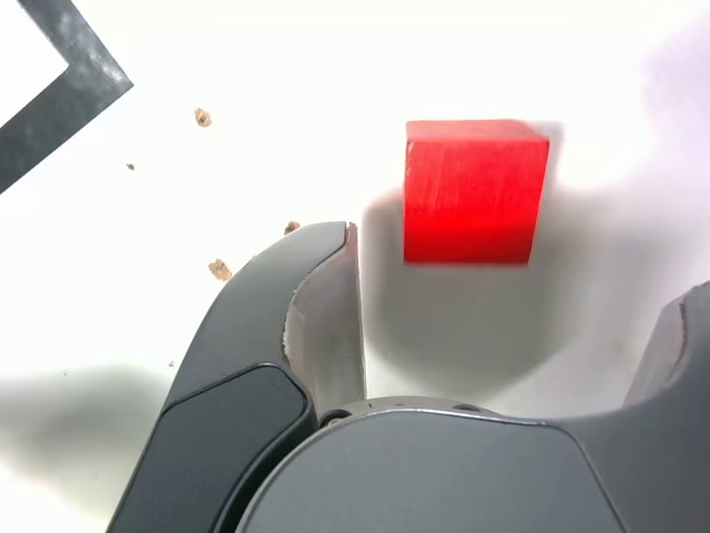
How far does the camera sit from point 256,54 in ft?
0.498

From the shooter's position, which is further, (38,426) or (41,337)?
(38,426)

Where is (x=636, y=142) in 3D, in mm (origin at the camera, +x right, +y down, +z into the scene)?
(101, -44, 153)

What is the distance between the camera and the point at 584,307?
0.184 meters

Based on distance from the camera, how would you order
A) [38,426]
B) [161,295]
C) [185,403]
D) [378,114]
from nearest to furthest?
[185,403]
[378,114]
[161,295]
[38,426]

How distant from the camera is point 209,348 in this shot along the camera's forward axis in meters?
0.078

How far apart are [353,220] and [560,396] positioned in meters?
0.132

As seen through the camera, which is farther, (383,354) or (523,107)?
(383,354)

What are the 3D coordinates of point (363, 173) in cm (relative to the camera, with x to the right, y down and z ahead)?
(0.4, -3.6, 16.7)

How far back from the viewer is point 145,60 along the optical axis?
156 mm

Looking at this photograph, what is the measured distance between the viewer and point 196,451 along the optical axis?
6.2 centimetres

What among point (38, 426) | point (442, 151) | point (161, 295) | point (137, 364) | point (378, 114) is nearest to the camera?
point (442, 151)

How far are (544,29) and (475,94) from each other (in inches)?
1.12

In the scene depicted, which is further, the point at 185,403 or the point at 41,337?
the point at 41,337

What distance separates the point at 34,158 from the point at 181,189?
0.202 ft

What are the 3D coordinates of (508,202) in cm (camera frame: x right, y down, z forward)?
(5.0, -2.1, 13.8)

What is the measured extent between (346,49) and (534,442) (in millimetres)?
137

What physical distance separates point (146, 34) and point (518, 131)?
0.436 ft

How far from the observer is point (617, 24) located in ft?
0.452

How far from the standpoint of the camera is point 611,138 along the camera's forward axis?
0.153 m

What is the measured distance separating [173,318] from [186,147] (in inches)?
3.29

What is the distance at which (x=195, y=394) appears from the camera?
0.070m

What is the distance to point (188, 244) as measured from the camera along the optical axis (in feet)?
0.617
